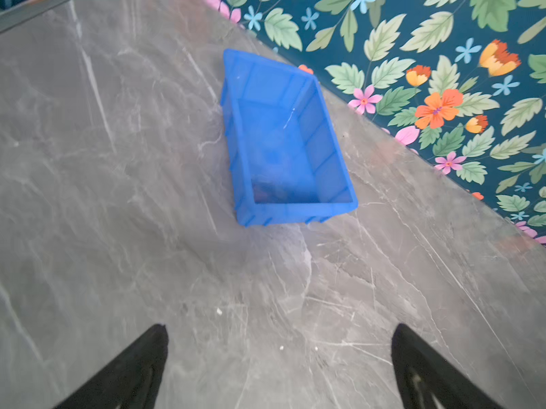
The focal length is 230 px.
(1) Quick one: the surface at (274, 289) or the surface at (132, 275), which is farther out from the camera?
Solution: the surface at (274, 289)
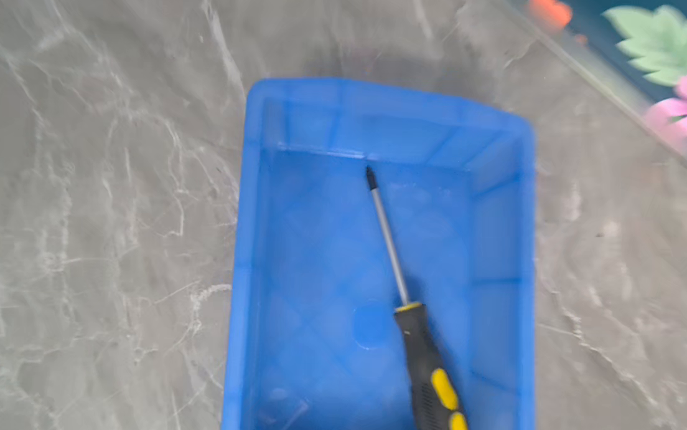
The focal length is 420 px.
(2) Quick one: the surface at (353, 47) or the surface at (81, 273), which is farther out from the camera?
Solution: the surface at (353, 47)
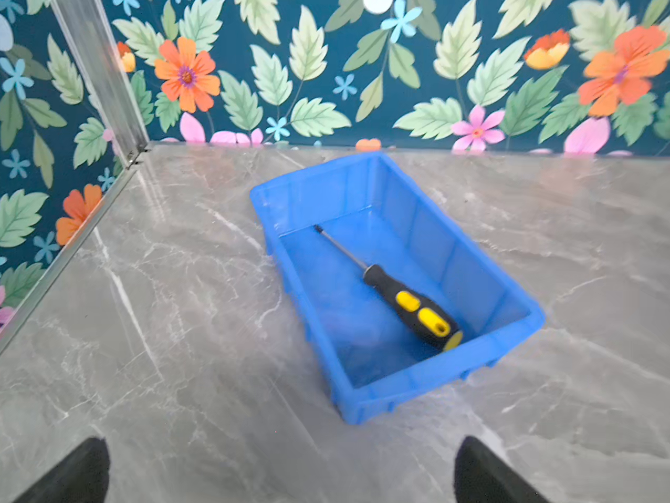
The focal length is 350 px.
(3) Quick one: the surface at (43, 447) or the surface at (365, 9), which is farther out from the camera?
Solution: the surface at (365, 9)
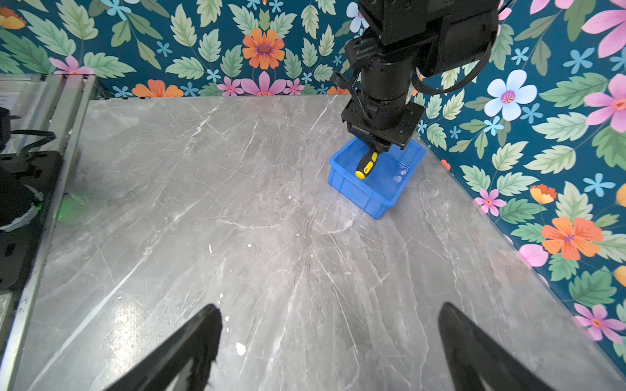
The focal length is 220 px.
(4) Quick one: the surface at (200, 329) or the surface at (247, 288), which is farther out from the camera?
Solution: the surface at (247, 288)
